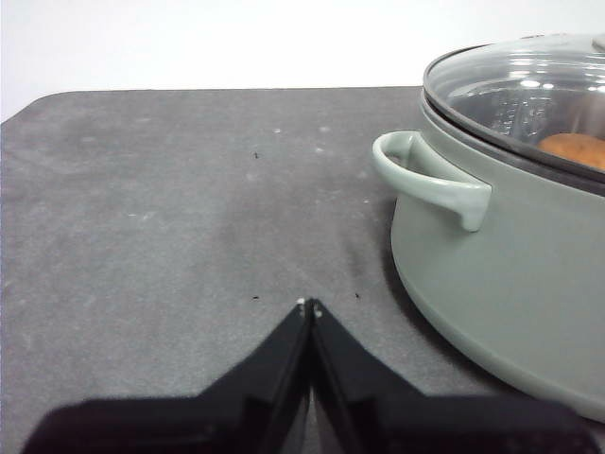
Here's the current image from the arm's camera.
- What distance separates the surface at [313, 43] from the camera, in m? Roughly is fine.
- 0.70 metres
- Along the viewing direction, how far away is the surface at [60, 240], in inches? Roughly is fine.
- 14 inches
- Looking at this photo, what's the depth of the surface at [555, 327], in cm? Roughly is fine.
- 19 centimetres
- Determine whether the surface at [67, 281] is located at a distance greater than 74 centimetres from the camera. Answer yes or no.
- no
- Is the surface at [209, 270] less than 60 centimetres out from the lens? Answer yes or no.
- yes
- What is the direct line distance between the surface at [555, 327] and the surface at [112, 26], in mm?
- 717 millimetres
